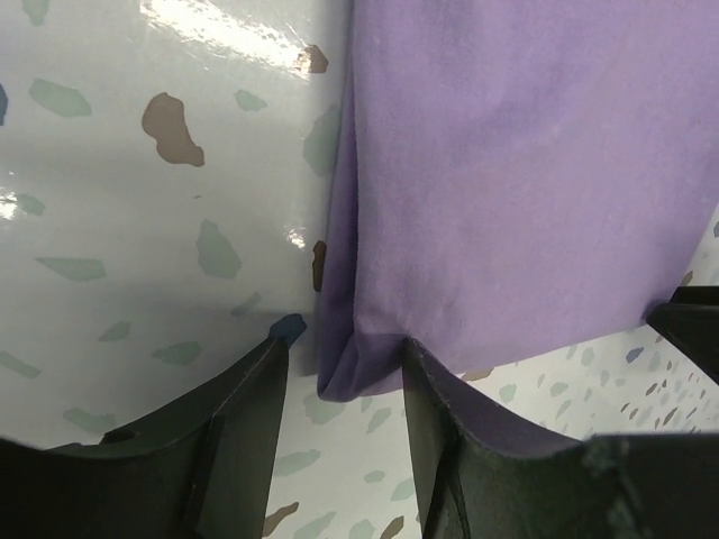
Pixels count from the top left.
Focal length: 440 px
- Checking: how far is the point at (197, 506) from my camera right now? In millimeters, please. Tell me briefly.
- Its depth is about 67 mm.
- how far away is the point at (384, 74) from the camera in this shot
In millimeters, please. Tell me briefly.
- Somewhere near 125 mm.
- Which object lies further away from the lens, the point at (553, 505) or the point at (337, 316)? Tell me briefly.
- It's the point at (337, 316).
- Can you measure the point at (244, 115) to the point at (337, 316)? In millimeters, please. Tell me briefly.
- About 71 mm.
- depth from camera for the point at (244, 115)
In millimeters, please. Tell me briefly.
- It's 118 mm away.
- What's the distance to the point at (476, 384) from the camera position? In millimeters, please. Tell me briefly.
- About 216 mm from the camera.
